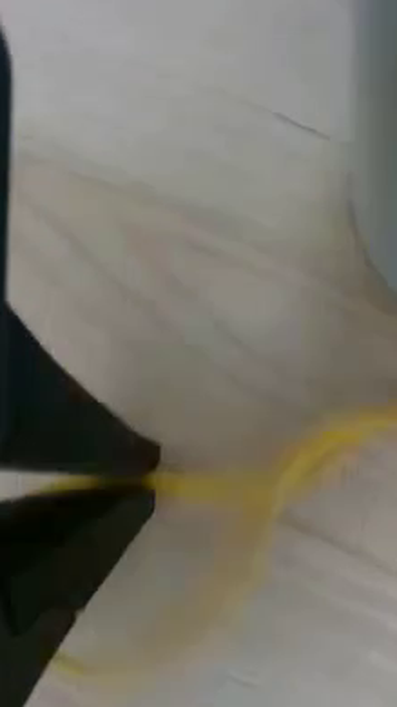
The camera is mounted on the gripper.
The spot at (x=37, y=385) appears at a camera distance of 2.5 inches.
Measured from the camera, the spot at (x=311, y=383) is 3.7 inches away.
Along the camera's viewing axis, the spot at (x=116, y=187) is 4.1 inches out.
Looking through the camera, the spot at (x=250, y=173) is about 3.9 inches away.
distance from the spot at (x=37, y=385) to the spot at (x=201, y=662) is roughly 2.3 inches
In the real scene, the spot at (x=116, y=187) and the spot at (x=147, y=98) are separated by 0.6 inches, point to point.
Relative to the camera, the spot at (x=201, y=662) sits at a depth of 3.6 inches.
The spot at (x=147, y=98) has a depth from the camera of 4.1 inches.
